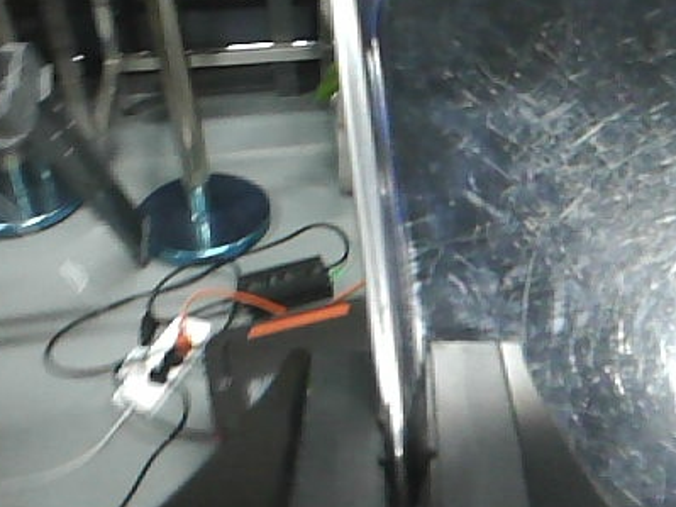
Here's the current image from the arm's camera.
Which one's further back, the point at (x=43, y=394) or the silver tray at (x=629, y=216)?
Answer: The point at (x=43, y=394)
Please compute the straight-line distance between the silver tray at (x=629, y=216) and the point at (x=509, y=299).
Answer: Around 37 mm
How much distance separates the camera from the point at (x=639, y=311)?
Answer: Around 174 mm
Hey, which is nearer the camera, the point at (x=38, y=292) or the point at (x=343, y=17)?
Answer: The point at (x=343, y=17)
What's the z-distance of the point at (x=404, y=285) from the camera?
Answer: Around 162 mm
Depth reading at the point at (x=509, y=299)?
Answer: Around 168 mm
